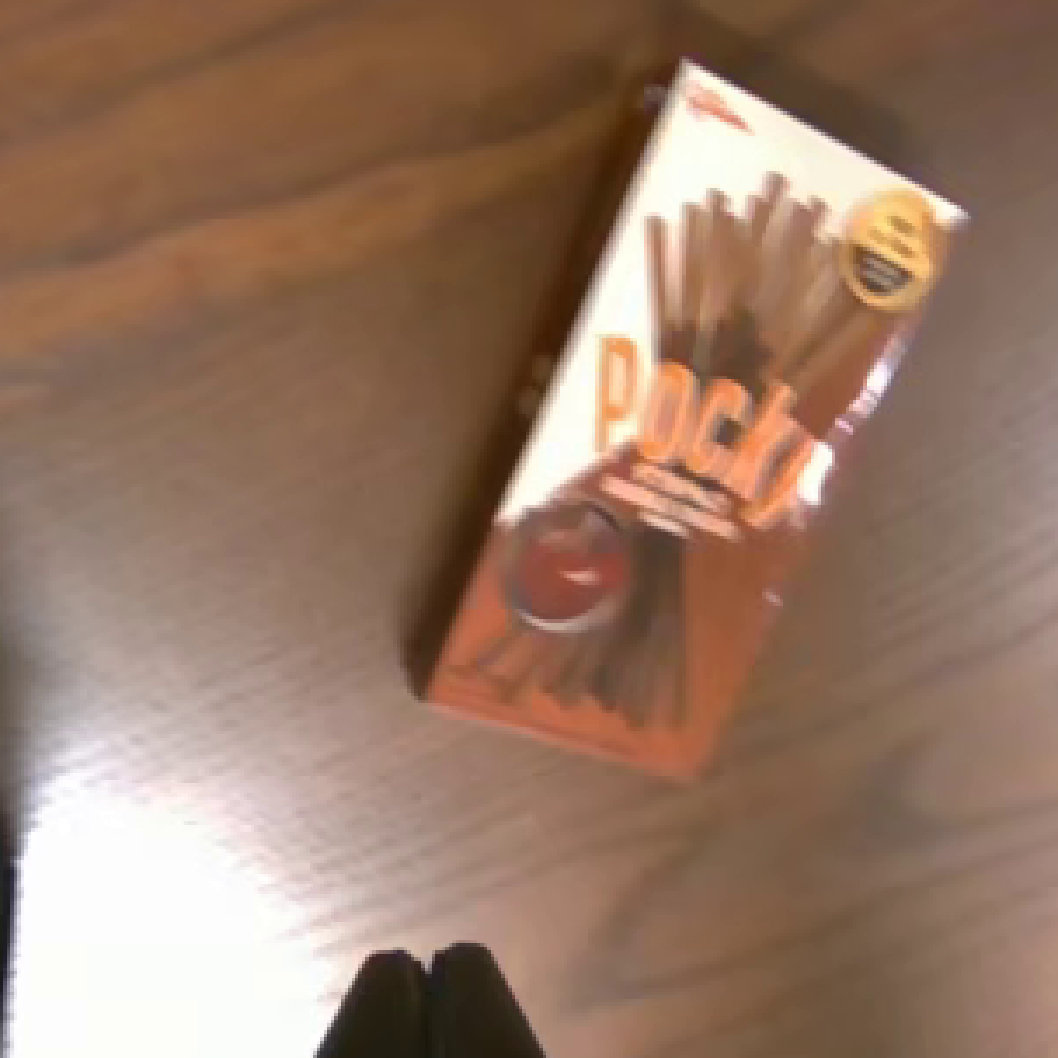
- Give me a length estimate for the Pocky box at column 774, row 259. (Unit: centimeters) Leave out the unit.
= 14.5
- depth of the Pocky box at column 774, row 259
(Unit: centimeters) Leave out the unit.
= 24.3
